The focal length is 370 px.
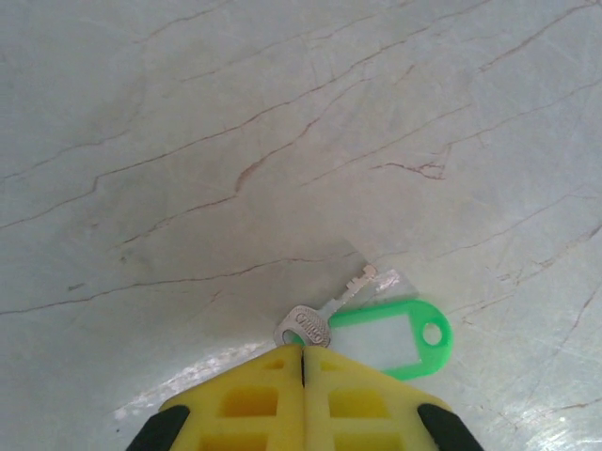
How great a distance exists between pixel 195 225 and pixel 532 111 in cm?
10.1

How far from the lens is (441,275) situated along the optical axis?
11.3 cm

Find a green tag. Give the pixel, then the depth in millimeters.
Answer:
(390, 340), 115 millimeters

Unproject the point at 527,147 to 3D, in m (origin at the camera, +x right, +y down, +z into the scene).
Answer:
(0.068, -0.023, 0.108)

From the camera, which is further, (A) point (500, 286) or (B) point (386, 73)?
(A) point (500, 286)

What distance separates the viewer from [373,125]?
99 mm

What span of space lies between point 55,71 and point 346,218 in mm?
80

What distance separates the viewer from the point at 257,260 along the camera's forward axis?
103 mm

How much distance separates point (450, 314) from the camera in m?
0.117

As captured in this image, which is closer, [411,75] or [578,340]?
[411,75]

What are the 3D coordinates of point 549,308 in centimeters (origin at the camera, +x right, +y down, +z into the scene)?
(8.5, 2.8, 12.3)

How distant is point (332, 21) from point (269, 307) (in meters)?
0.078

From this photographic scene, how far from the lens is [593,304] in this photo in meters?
0.126

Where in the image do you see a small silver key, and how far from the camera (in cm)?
(319,324), 10.7 cm

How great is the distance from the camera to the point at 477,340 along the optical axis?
12.1 cm

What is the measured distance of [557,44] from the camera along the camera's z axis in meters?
0.103

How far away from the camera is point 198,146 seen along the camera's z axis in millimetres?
93

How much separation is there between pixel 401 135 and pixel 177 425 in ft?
0.280

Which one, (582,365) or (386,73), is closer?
(386,73)
